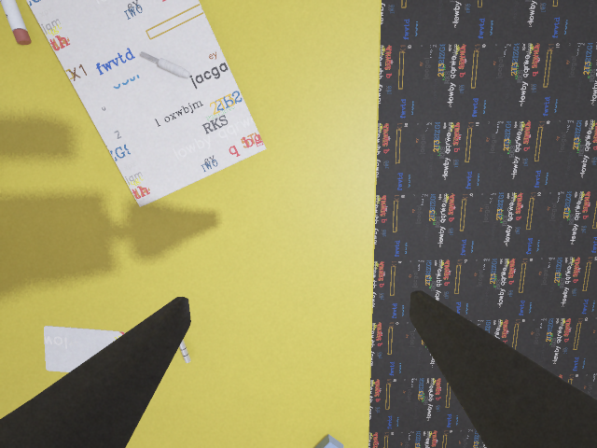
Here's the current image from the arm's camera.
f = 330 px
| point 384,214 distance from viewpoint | 37.8 inches |
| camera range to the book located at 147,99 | 11.9 inches |
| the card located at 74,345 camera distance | 14.1 inches |
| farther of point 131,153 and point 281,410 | point 281,410 |
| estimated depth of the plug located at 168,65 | 11.4 inches |
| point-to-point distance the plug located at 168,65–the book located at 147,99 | 1.4 inches |
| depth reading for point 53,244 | 13.3 inches |
